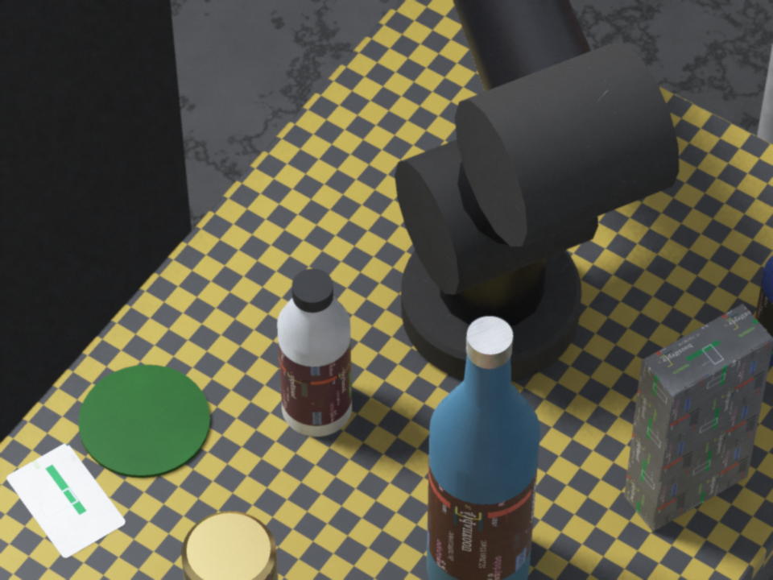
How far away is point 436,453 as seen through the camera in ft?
6.500

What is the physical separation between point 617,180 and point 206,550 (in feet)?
1.262

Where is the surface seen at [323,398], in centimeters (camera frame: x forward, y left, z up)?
(216.3, 4.7, -8.1)

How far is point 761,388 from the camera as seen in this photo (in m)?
2.082

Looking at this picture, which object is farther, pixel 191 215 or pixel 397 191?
pixel 191 215

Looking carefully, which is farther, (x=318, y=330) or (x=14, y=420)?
(x=14, y=420)

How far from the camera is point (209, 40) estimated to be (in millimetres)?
3512

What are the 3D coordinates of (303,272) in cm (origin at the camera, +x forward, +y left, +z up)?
(209.6, 6.0, 1.3)

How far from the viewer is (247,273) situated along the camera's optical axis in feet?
7.524

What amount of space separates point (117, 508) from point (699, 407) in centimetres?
44.7

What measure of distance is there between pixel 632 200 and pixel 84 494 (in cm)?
49.5

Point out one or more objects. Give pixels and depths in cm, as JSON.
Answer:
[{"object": "coaster", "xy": [144, 420], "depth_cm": 220.9}]

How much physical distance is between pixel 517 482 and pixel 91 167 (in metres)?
0.943

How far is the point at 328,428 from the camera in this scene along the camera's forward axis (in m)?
2.199

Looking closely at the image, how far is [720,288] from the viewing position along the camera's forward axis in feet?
7.496

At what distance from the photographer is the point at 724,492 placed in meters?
2.177

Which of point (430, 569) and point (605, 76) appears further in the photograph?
point (430, 569)

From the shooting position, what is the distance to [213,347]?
2252 mm
